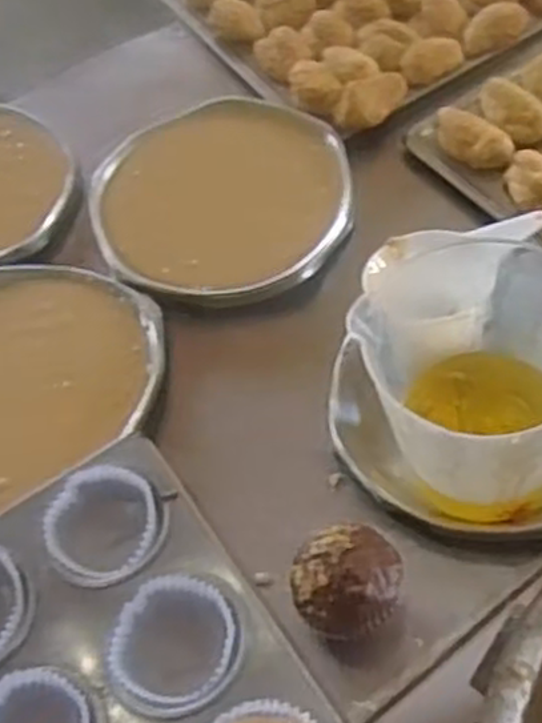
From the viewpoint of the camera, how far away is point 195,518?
0.55m

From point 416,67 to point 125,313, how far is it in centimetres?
33.1

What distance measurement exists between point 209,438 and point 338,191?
220mm

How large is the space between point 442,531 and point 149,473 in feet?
0.59

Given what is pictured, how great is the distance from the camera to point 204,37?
0.88m

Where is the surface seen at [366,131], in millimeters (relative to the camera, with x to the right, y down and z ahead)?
(79, -191, 765)

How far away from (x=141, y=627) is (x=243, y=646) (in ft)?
0.18

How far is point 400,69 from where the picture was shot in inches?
30.89

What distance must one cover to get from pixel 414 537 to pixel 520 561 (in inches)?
2.60

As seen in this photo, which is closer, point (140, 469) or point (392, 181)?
point (140, 469)

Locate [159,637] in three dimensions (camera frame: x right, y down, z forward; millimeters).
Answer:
(-58, 147, 530)

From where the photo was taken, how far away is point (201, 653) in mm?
531

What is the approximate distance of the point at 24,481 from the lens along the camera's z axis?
641mm

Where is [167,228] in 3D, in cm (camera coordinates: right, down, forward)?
(-7.8, -10.2, 72.8)

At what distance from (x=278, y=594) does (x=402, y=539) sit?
8.2cm

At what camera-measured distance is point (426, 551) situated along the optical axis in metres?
0.58

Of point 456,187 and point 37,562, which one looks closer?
point 37,562

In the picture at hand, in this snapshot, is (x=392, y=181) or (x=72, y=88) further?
(x=72, y=88)

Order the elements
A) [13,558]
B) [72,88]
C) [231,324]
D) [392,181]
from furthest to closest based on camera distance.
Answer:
[72,88]
[392,181]
[231,324]
[13,558]

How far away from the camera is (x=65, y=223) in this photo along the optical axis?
2.486 ft

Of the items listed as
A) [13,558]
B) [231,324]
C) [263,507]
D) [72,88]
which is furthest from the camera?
[72,88]

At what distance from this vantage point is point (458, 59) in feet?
2.59

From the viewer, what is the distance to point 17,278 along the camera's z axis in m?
0.69
